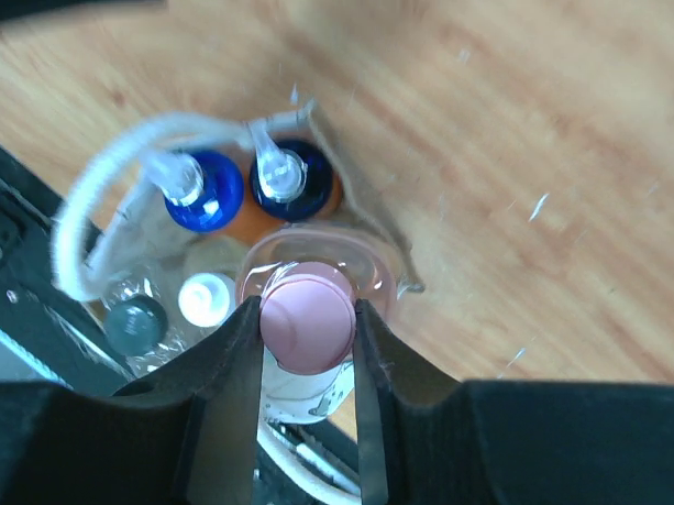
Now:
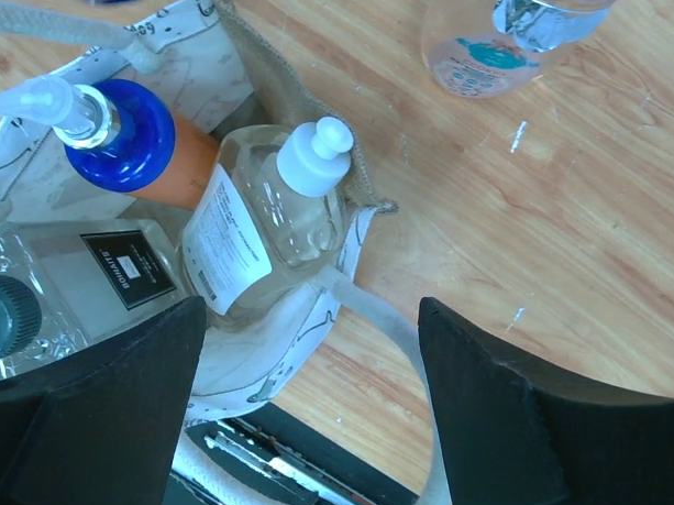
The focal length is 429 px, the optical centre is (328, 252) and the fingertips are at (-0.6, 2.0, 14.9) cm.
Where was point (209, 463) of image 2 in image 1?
[275, 441]
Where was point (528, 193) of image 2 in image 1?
[541, 255]
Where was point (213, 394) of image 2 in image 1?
[281, 399]
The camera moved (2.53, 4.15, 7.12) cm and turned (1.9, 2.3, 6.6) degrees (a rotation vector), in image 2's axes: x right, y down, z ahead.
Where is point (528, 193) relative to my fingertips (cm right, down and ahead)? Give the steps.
Match in image 1: (541, 255)
Lens distortion: small
Corrected for the turn = (541, 255) rotated by (-1.9, -2.3, -6.6) degrees = (520, 246)
Disparity in y = 246 - 193 = 53 px
Pixels from centre = 246 - 252 = -6 px
Depth = (focal length * move down - pixels from centre * move ahead) / disparity = (429 * 4.15 - (-6) * 7.12) / 53 = (1780.35 - (-42.72)) / 53 = 1823.07 / 53 = 34.4 cm
Right of the camera = (x - centre x) * depth / focal length = (528 - 328) * 34.4 / 429 = 16.0 cm
Down from the camera = (y - centre y) * depth / focal length = (193 - 252) * 34.4 / 429 = -4.7 cm
Offset = (right, down, depth) - fingertips = (16.0, -4.7, 34.4) - (-0.6, 2.0, 14.9) = (16.6, -6.7, 19.5) cm
Between the fingers? no
